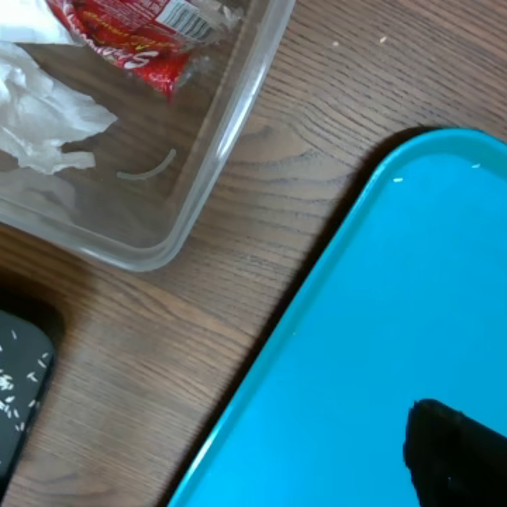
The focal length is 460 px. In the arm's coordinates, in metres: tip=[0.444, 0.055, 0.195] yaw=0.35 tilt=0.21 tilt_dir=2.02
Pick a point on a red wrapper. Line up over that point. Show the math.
Red wrapper: at (142, 33)
Going straight down, the gripper lands at: (196, 229)
Error right in the picture ≈ -0.027 m
Error up in the picture ≈ 0.106 m
Picture right, in the arm's axes = (cos(yaw), sin(yaw)) = (cos(0.35), sin(0.35)) = (0.939, 0.343)
Picture up, in the arm's axes = (-sin(yaw), cos(yaw)) = (-0.343, 0.939)
Move = error right * picture right + error up * picture up = -0.027 * (0.939, 0.343) + 0.106 * (-0.343, 0.939) = (-0.062, 0.090) m
Target = tip + move = (0.444, 0.055) + (-0.062, 0.090) = (0.382, 0.145) m
Length of the move = sqrt((-0.062)^2 + 0.090^2) = 0.109 m
Lined up before the move (within 0.02 m)? 0.109 >= 0.02, so no
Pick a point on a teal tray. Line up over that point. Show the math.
Teal tray: at (465, 304)
Going straight down, the gripper lands at: (196, 229)
Error right in the picture ≈ 0.173 m
Error up in the picture ≈ -0.045 m
Picture right, in the arm's axes = (cos(yaw), sin(yaw)) = (cos(0.35), sin(0.35)) = (0.939, 0.343)
Picture up, in the arm's axes = (-sin(yaw), cos(yaw)) = (-0.343, 0.939)
Move = error right * picture right + error up * picture up = 0.173 * (0.939, 0.343) + (-0.045) * (-0.343, 0.939) = (0.178, 0.017) m
Target = tip + move = (0.444, 0.055) + (0.178, 0.017) = (0.622, 0.072) m
Length of the move = sqrt(0.178^2 + 0.017^2) = 0.179 m
Lined up before the move (within 0.02 m)? 0.179 >= 0.02, so no
